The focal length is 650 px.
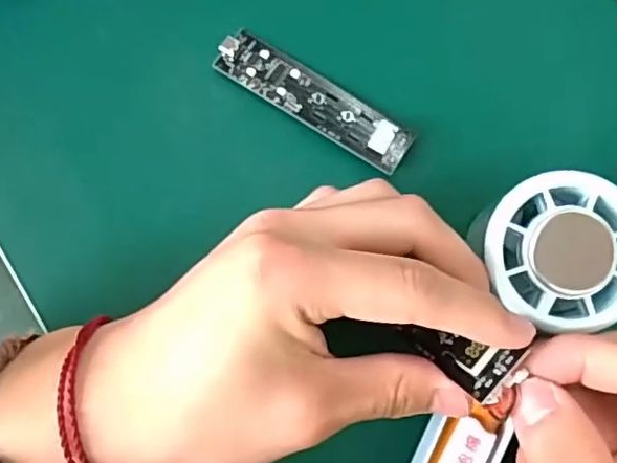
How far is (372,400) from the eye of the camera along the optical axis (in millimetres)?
210

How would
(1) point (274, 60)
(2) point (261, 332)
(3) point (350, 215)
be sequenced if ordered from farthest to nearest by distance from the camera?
(1) point (274, 60) → (3) point (350, 215) → (2) point (261, 332)

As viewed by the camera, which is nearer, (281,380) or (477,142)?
(281,380)

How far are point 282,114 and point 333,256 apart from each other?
0.108 meters

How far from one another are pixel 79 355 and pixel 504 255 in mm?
148

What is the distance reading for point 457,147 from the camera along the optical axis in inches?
12.05

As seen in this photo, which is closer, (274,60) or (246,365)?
(246,365)

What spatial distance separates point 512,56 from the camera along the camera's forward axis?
309 mm

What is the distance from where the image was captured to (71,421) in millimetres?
206

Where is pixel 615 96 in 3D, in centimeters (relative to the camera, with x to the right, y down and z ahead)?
(14.5, -6.4, 30.4)

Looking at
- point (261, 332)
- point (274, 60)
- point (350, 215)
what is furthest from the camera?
point (274, 60)

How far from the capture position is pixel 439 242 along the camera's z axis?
221 millimetres

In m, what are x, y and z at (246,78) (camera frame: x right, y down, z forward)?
(-0.027, -0.067, 0.286)

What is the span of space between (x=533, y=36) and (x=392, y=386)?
0.190 metres

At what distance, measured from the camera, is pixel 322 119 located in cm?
28.4

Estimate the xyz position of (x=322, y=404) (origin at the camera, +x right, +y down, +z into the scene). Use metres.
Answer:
(0.004, 0.054, 0.202)

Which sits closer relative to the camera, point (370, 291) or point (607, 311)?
point (370, 291)

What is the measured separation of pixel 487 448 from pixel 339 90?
0.160 metres

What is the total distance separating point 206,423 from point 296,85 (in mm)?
153

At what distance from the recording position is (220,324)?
0.193m

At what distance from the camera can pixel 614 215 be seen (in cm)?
22.7

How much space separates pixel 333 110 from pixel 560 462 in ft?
0.543

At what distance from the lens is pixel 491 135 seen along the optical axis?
0.309 m
